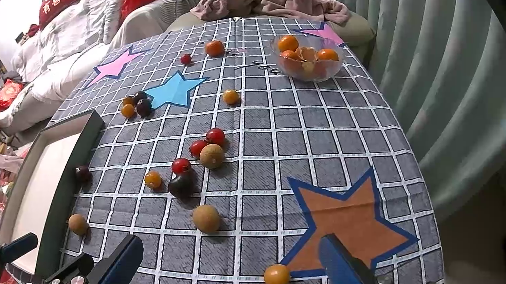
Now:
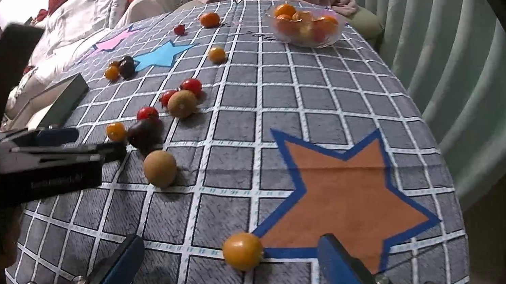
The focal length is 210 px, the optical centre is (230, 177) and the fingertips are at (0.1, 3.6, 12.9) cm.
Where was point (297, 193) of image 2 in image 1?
[310, 230]
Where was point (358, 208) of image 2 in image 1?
[354, 238]
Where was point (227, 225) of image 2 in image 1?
[263, 258]
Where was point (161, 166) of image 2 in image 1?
[209, 220]
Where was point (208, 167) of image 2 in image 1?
[243, 214]
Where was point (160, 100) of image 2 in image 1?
[190, 150]
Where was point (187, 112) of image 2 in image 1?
[218, 164]
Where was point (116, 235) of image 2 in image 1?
[175, 272]
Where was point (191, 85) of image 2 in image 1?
[217, 137]
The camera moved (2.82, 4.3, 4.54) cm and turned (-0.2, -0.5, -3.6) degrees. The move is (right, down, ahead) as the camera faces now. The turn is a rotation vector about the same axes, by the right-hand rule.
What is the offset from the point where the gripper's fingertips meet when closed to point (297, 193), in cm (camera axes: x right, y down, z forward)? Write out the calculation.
Match in image 1: (310, 230)
Lens distortion: too large to triangulate
Depth by eye ≈ 13.5 cm
Right of the camera ≈ 4.6 cm
Down from the camera ≈ 1.1 cm
From the fingertips = (right, down, depth) − fingertips = (4.6, 1.1, 13.5) − (0.1, 3.6, 12.9) = (4.5, -2.5, 0.6) cm
Would closing now pinch that exact spot? no
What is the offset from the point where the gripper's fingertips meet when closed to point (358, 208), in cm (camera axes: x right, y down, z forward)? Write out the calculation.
Match in image 1: (354, 238)
Lens distortion: too large to triangulate
Depth by eye ≈ 12.1 cm
Right of the camera ≈ 8.7 cm
Down from the camera ≈ 2.1 cm
From the fingertips = (right, down, depth) − fingertips = (8.7, 2.1, 12.1) − (0.1, 3.6, 12.9) = (8.6, -1.5, -0.8) cm
Would closing now pinch that exact spot? no
